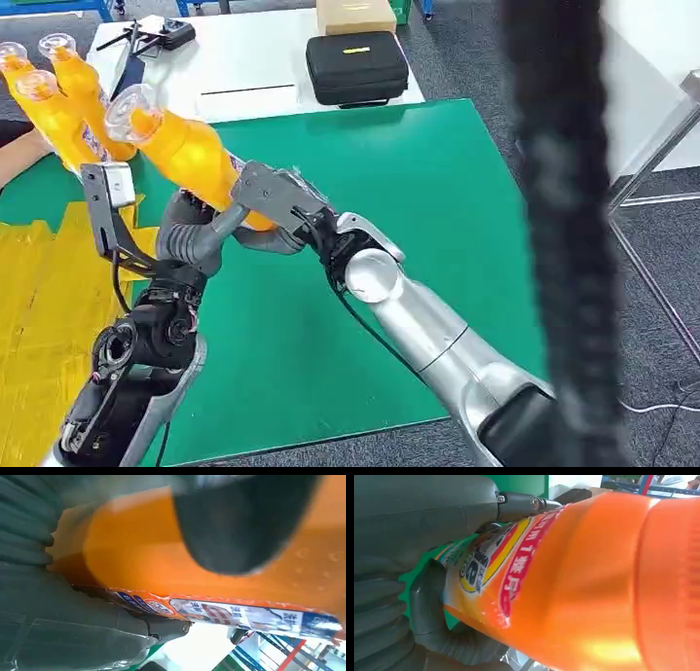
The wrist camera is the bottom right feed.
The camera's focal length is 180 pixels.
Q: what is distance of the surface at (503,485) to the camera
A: 51.1 cm
